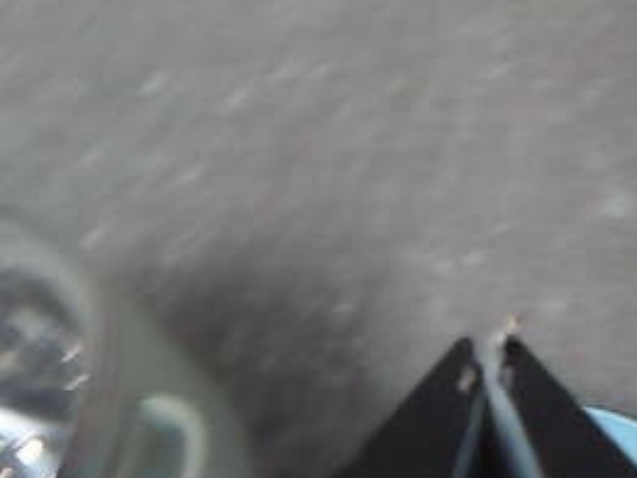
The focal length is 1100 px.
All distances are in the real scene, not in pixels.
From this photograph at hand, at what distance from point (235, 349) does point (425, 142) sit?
152mm

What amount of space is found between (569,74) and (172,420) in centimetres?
31.4

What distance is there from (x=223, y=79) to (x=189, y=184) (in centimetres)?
9.6

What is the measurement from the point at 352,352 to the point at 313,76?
226mm

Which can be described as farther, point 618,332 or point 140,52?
point 140,52

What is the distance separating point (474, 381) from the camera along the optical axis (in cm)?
11.5

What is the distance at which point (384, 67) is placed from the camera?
66.8 centimetres

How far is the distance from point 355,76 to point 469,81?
81 millimetres

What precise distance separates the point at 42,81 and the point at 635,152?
0.465 m

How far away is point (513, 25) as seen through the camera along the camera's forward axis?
25.23 inches

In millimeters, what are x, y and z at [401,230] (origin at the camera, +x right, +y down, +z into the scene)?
(42, -4, 568)

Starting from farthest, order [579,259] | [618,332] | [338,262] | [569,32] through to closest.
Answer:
[569,32] → [338,262] → [579,259] → [618,332]

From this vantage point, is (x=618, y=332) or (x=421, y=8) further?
(x=421, y=8)

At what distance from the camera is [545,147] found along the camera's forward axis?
561 mm

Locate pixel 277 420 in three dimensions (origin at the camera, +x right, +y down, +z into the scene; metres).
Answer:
(-0.018, 0.083, 0.522)

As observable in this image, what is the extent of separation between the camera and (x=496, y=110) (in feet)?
1.959

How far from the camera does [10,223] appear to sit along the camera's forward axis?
466mm

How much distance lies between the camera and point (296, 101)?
0.683m

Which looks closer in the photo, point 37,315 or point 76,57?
point 37,315

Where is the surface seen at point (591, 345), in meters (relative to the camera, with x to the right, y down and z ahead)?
(0.118, 0.047, 0.470)

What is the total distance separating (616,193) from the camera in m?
0.519

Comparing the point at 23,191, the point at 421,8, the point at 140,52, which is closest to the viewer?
the point at 421,8

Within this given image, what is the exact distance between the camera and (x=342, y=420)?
0.505 metres
